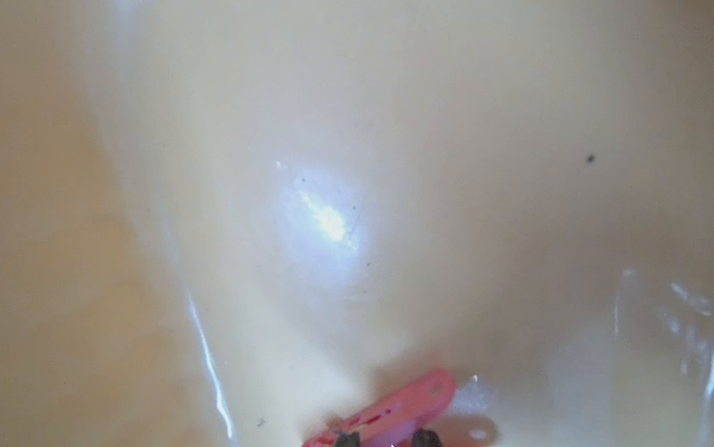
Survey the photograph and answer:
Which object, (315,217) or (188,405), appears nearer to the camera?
(315,217)

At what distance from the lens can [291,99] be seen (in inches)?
3.32

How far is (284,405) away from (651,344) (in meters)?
0.097

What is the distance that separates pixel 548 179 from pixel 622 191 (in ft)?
0.049

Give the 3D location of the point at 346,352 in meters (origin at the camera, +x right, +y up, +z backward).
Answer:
(-0.003, -0.032, -0.102)

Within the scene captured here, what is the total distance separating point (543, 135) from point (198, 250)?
0.087 meters

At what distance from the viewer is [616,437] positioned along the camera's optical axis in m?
0.091

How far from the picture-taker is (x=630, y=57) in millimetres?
68

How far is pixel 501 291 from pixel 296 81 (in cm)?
6.3

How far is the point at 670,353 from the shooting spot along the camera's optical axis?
3.22 inches

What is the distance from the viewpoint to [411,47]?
75mm

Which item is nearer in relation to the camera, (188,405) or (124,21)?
(124,21)

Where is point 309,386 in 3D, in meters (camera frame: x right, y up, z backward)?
(-0.013, -0.043, -0.110)

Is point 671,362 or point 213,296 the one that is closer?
point 671,362

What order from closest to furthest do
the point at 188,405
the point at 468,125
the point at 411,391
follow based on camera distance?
the point at 468,125 < the point at 411,391 < the point at 188,405

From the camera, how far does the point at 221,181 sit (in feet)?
0.312

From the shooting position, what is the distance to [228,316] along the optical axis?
10.8cm

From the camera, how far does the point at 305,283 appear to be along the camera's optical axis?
0.099 meters

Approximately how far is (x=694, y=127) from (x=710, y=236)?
2.2cm

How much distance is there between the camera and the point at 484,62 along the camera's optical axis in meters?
0.073

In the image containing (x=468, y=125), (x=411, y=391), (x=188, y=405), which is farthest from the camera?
(x=188, y=405)

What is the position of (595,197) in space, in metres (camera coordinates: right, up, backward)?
(0.049, 0.005, -0.076)

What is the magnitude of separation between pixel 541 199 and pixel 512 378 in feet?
0.142
